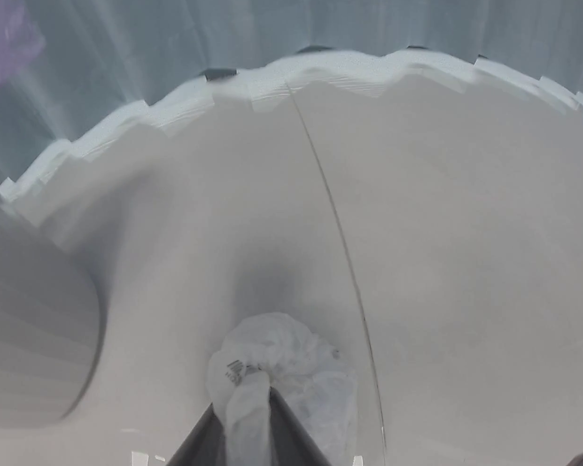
The point at (344, 265) — depth, in cm? Digits only.

18.8

Say the depth of the point at (441, 450). Use cm. Digits only.

10.5

Who's closer to the camera, the point at (402, 373) or the point at (301, 97)?

point at (402, 373)

which one closer to camera, the point at (168, 236) or the point at (237, 282)?

point at (237, 282)

Where along the depth axis is the point at (315, 119), counting from the camera, in cm? Digits only.

31.6

How much distance lies between the point at (301, 97) and the point at (344, 265), point to point, in cm? Digits only.

29.0

